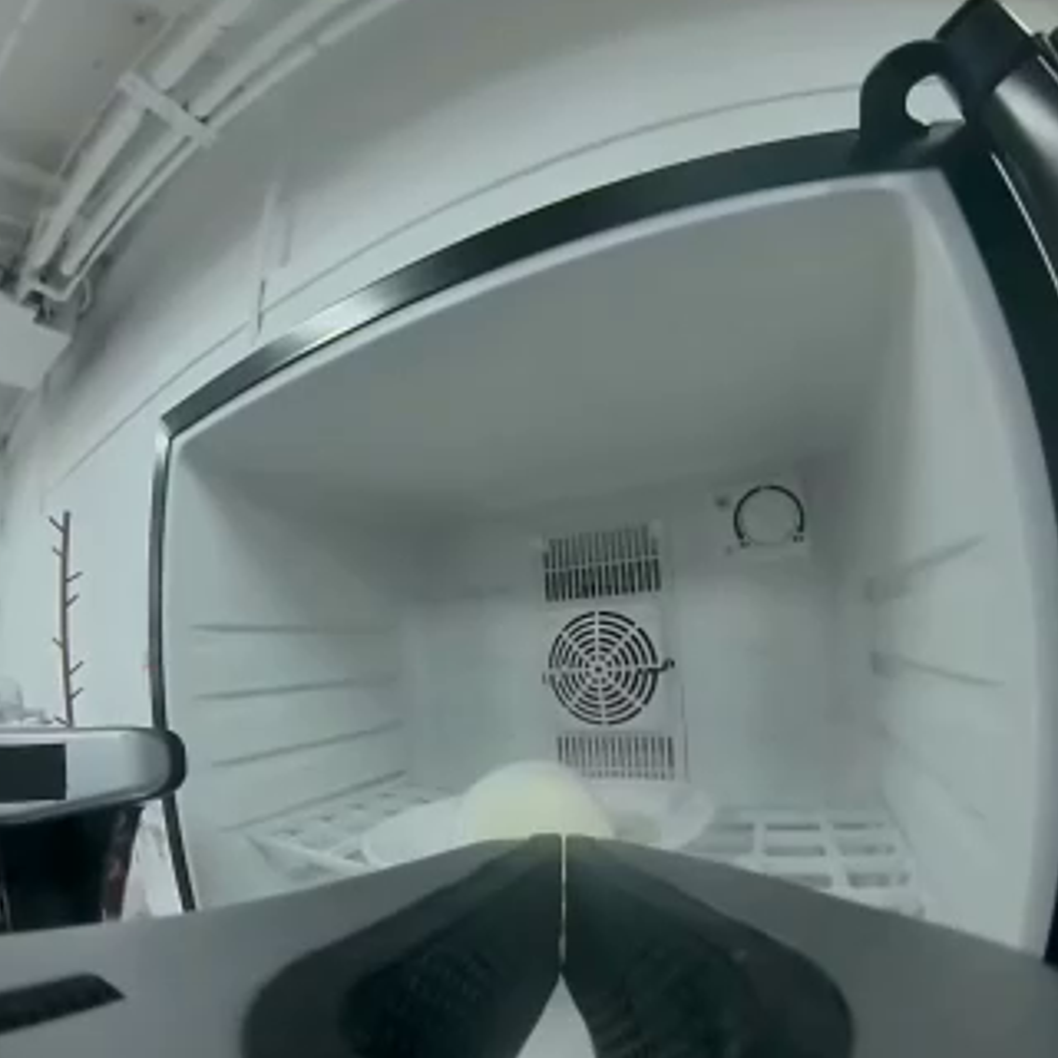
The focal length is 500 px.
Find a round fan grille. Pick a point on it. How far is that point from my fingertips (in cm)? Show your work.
Where the fingertips would meet: pixel (540, 822), depth: about 10.7 cm
Round fan grille: pixel (606, 669), depth: about 34.1 cm
Ahead = object depth - fingertip depth = 34.1 - 10.7 = 23.4 cm
Right of the fingertips: about 3.1 cm
Down from the fingertips: about 0.4 cm
Total distance = sqrt(ahead^2 + right^2 + down^2) = sqrt(23.4^2 + 3.1^2 + 0.4^2) = 23.6 cm
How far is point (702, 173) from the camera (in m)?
0.129
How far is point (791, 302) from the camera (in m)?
0.159
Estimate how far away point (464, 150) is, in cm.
102.1
